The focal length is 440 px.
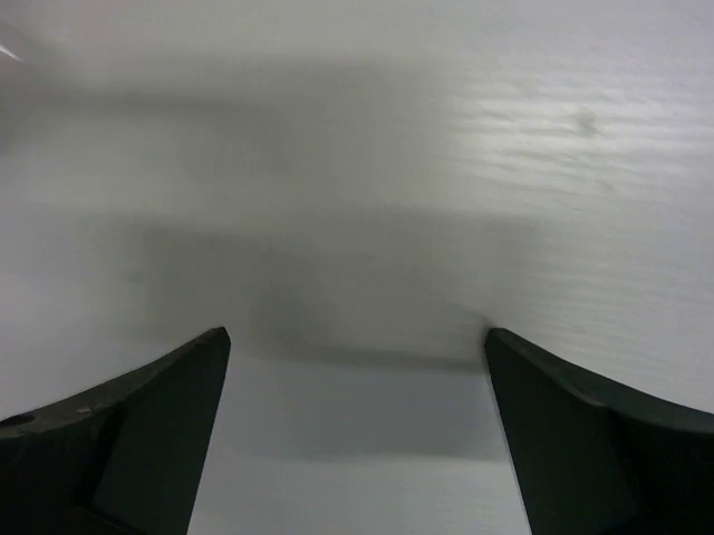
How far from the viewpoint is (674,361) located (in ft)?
0.482

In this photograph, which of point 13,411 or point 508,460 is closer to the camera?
point 508,460

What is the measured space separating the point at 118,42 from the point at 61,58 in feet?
0.072

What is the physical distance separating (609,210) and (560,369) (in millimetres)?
63

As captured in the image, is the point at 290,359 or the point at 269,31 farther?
the point at 290,359

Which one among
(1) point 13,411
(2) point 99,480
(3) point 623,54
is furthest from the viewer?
(1) point 13,411

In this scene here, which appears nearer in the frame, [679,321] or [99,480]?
[99,480]

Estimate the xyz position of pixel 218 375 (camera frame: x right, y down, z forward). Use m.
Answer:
(-0.046, 0.033, 0.139)

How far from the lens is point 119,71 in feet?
0.476

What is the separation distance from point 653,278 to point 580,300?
23mm

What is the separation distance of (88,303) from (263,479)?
0.331ft

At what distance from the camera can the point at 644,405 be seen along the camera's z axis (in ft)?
0.261

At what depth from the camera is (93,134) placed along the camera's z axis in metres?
0.152

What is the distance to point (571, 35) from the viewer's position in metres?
0.125

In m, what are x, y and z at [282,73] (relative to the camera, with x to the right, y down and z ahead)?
(-0.025, -0.063, 0.138)

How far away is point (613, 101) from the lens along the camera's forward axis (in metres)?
0.129

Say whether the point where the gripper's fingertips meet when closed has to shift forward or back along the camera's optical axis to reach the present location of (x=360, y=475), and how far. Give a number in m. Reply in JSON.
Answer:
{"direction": "forward", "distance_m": 0.028}

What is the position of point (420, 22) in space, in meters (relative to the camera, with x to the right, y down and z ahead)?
(0.017, -0.074, 0.130)

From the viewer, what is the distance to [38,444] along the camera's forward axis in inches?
2.50

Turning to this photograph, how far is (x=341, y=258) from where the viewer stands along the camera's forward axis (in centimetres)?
15.2

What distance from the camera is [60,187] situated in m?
0.159

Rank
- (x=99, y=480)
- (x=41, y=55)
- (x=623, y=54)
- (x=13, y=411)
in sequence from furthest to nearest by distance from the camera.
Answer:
(x=13, y=411), (x=41, y=55), (x=623, y=54), (x=99, y=480)

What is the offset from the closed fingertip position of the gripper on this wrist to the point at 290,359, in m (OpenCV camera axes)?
(-0.025, 0.010, 0.017)

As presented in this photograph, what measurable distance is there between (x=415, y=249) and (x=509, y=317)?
40 mm

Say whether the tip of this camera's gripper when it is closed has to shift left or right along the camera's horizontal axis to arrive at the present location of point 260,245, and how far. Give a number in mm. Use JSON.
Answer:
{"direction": "left", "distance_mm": 34}

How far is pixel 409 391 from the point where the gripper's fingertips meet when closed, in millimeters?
33

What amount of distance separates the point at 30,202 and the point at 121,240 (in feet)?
0.123
